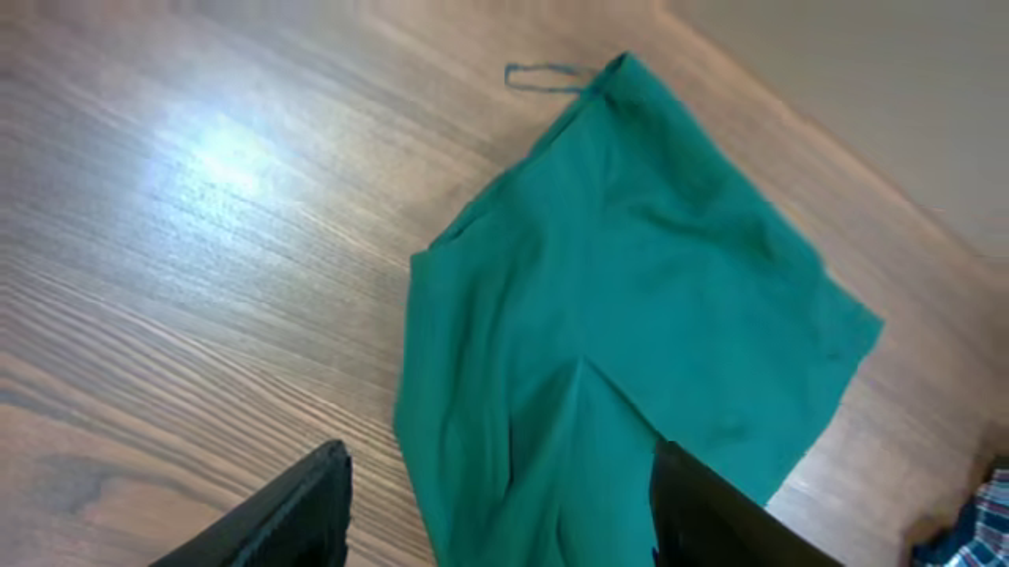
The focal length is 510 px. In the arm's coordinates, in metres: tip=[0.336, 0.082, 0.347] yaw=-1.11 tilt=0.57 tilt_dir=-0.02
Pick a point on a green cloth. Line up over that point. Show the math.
Green cloth: at (632, 317)
Going straight down, the gripper lands at: (386, 339)
Gap right in the image ≈ 0.241 m
Gap up in the image ≈ 0.019 m
Image right, in the arm's axes = (cos(yaw), sin(yaw)) = (cos(-1.11), sin(-1.11)) = (0.445, -0.896)
Image up, in the arm's axes = (-sin(yaw), cos(yaw)) = (0.896, 0.445)
Move = gap right × image right + gap up × image up = 0.241 × (0.445, -0.896) + 0.019 × (0.896, 0.445) = (0.124, -0.207) m
New position = tip + move = (0.336, 0.082) + (0.124, -0.207) = (0.460, -0.125) m
Length of the move = √(0.124² + (-0.207)²) = 0.241 m
Lined up before the move (within 0.02 m)? 0.241 ≥ 0.02, so no
